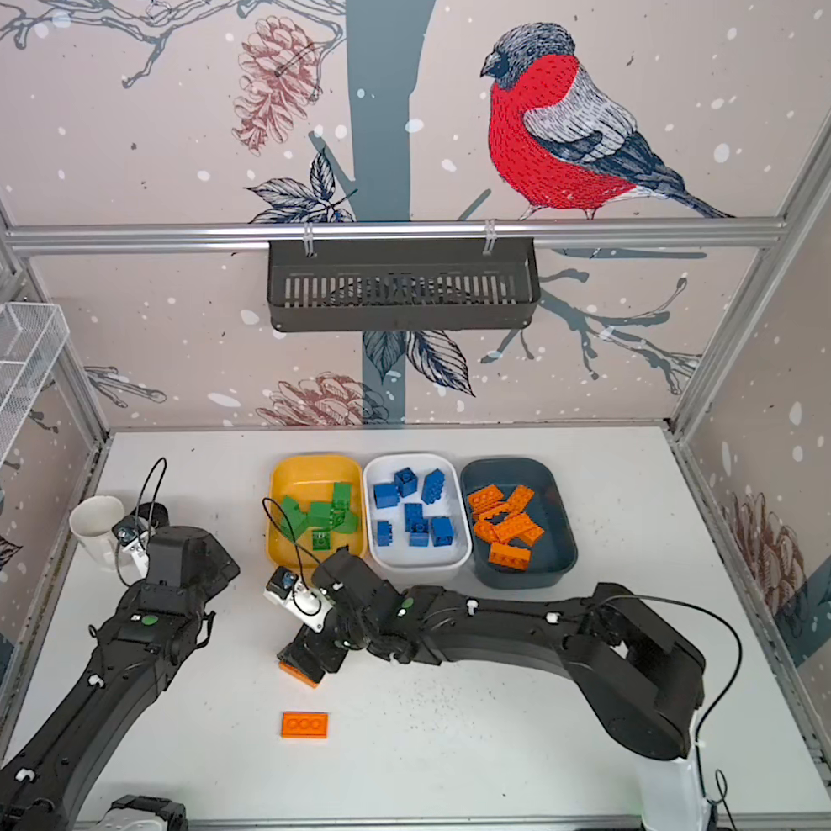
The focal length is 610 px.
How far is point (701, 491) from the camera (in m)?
1.191
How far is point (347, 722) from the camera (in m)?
0.867
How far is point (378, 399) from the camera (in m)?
1.235
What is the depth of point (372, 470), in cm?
108.7
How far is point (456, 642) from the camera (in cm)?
62.1
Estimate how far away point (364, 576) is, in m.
0.706
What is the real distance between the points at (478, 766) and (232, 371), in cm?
80.4
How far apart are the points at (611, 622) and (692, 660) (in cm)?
7.0
